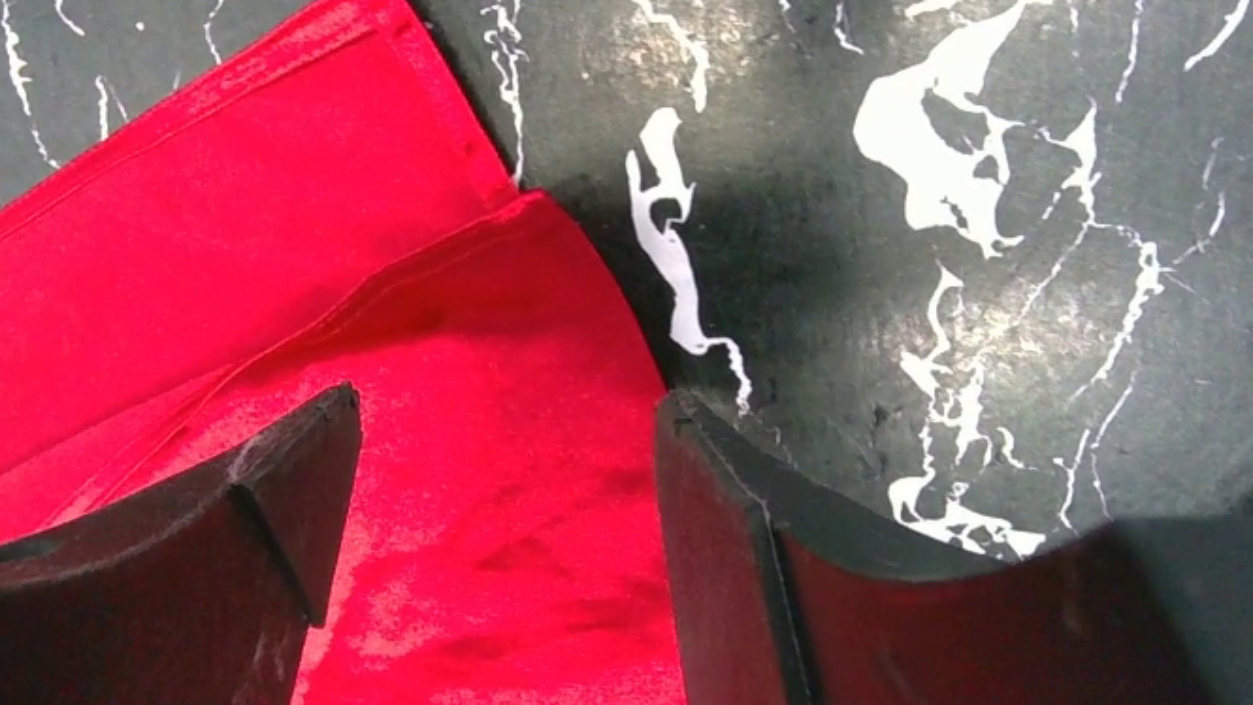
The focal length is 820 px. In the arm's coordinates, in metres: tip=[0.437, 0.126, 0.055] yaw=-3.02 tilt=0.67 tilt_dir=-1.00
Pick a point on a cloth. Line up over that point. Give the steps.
Cloth: at (289, 245)
Where the gripper would land: (558, 347)
Gap right in the picture ≈ -0.069 m
Gap up in the picture ≈ 0.019 m
Picture right, in the arm's axes = (cos(yaw), sin(yaw)) = (cos(-3.02), sin(-3.02)) = (-0.993, -0.121)
Picture up, in the arm's axes = (-sin(yaw), cos(yaw)) = (0.121, -0.993)
Move = gap right × picture right + gap up × picture up = -0.069 × (-0.993, -0.121) + 0.019 × (0.121, -0.993) = (0.071, -0.011) m
Target = tip + move = (0.437, 0.126) + (0.071, -0.011) = (0.508, 0.115) m
Distance to move = √(0.071² + (-0.011)²) = 0.072 m
Lined up before moving (within 0.02 m)? 0.072 ≥ 0.02, so no
